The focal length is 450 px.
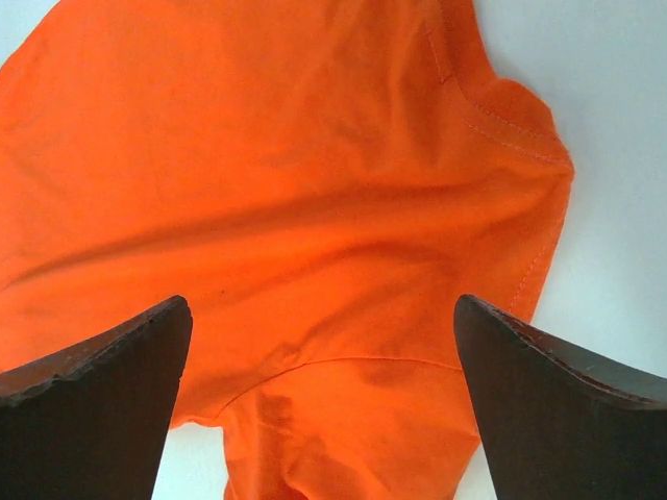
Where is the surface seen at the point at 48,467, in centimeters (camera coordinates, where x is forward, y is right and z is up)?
(7.3, -4.7, -3.6)

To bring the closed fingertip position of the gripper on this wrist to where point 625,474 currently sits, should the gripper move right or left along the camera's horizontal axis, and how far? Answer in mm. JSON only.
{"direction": "right", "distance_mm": 47}

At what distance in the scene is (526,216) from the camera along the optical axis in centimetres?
22.4

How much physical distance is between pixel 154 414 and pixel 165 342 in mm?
19

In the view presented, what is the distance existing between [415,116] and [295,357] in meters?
0.162

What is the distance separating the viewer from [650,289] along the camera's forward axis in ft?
0.658

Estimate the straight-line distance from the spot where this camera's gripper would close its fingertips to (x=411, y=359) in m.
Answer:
0.115

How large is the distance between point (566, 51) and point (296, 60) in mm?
160

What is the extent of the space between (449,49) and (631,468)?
23.3 centimetres

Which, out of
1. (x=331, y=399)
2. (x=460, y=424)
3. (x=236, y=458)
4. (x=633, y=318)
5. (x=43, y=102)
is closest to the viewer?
(x=633, y=318)

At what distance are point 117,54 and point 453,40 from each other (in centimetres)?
30.4

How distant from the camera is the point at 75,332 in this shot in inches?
15.72

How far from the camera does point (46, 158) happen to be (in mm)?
439

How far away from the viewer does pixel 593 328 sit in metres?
0.210

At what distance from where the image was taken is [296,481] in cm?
27.6

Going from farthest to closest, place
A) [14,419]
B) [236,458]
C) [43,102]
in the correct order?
[43,102] → [236,458] → [14,419]

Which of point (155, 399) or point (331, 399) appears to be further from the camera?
point (331, 399)

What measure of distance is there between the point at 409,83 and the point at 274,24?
11.6cm

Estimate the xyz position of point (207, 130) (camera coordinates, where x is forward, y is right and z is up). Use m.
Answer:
(0.331, -0.094, 0.089)

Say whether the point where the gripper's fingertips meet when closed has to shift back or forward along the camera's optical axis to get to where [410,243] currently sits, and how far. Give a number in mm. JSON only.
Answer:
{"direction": "forward", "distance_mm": 102}

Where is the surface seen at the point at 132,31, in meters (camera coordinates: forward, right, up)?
(0.384, -0.175, 0.190)

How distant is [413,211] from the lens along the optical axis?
0.822ft

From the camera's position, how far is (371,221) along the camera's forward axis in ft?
0.859

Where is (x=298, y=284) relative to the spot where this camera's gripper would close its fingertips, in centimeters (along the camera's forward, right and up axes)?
(13.4, -1.8, -0.4)

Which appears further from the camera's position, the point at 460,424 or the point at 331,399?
the point at 331,399

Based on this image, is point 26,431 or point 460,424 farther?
point 460,424

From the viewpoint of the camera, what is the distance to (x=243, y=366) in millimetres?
303
